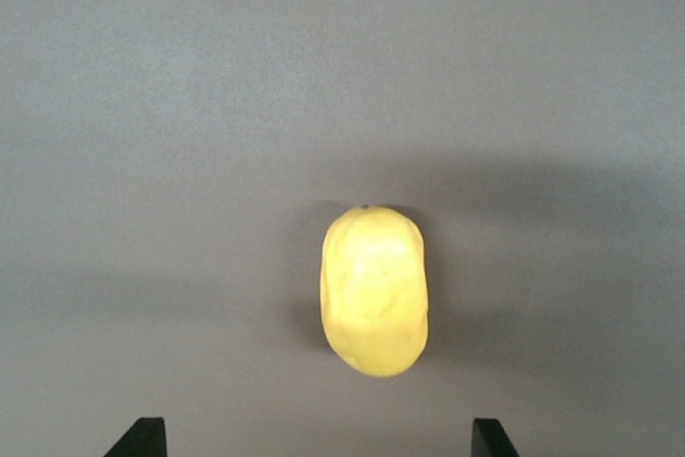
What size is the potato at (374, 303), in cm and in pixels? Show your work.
Real span ≈ 7.6 cm
Opposite edges: (374, 207), (374, 375)
Apparent span = 375 - 207 = 168 px
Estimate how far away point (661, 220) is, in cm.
27.2
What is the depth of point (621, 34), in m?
0.255
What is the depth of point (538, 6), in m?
0.254
